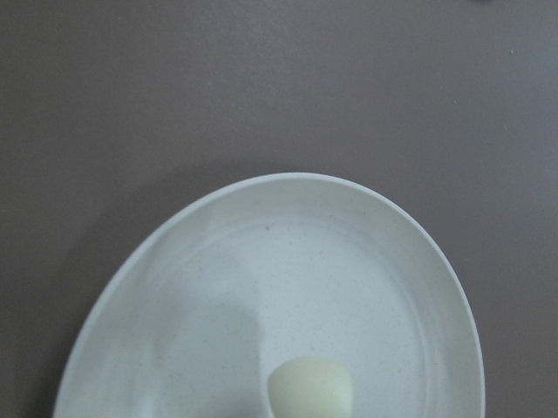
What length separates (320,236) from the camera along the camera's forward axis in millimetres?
204

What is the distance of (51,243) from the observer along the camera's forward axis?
0.522 feet

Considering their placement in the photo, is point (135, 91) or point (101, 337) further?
point (135, 91)

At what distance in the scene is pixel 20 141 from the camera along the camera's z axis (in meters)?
0.160

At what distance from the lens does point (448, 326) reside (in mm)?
217

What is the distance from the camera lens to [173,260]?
168 millimetres

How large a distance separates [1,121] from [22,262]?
5.6cm

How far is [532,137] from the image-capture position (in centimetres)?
31.0

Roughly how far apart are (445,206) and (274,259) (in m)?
0.128

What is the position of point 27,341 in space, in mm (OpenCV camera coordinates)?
(-94, 49, 150)

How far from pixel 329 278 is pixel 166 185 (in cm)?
9.2

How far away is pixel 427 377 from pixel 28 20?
0.254 m

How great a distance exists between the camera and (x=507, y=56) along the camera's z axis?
0.313m

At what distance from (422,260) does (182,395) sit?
0.134 m

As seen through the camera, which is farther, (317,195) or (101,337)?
(317,195)

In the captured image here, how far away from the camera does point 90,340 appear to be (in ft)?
0.456

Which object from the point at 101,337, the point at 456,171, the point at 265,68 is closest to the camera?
the point at 101,337

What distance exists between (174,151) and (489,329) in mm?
221

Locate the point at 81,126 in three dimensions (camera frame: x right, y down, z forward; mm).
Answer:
(-84, -36, 171)

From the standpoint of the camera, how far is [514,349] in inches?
10.47

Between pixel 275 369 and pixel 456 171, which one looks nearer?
pixel 275 369

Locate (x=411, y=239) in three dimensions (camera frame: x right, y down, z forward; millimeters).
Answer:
(69, 15, 211)

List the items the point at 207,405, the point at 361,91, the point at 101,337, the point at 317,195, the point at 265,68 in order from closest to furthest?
1. the point at 101,337
2. the point at 207,405
3. the point at 317,195
4. the point at 265,68
5. the point at 361,91
